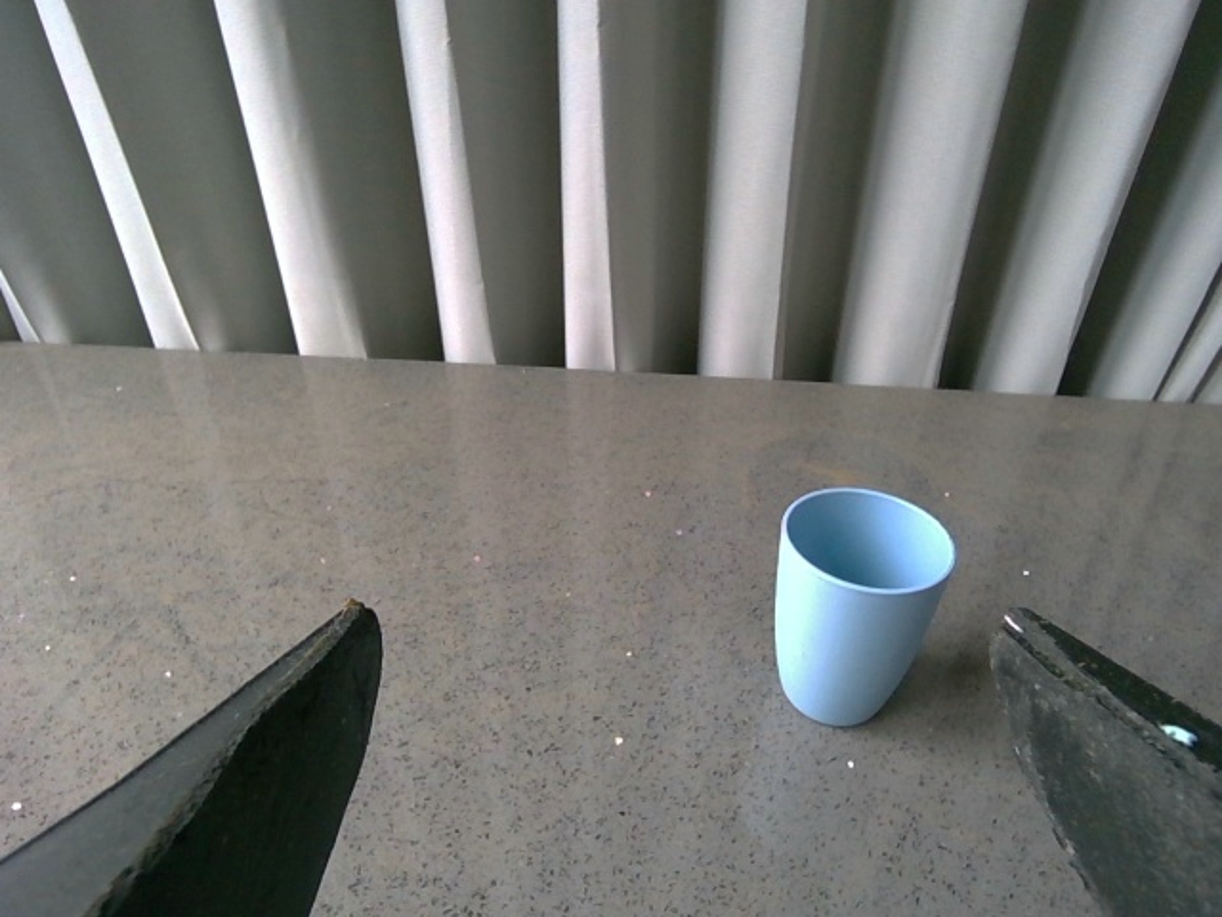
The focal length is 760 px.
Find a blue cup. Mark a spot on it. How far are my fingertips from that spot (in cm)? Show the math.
Where the fingertips would meet: pixel (676, 629), depth ≈ 10.2 cm
Blue cup: pixel (860, 604), depth ≈ 32.4 cm
Forward = object depth - fingertip depth = 32.4 - 10.2 = 22.2 cm
Right of the fingertips ≈ 9.8 cm
Down from the fingertips ≈ 3.6 cm
Straight-line distance = sqrt(forward^2 + right^2 + down^2) = sqrt(22.2^2 + 9.8^2 + 3.6^2) = 24.5 cm
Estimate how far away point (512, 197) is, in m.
0.66
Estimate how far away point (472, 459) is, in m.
0.60
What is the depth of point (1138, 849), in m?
0.08
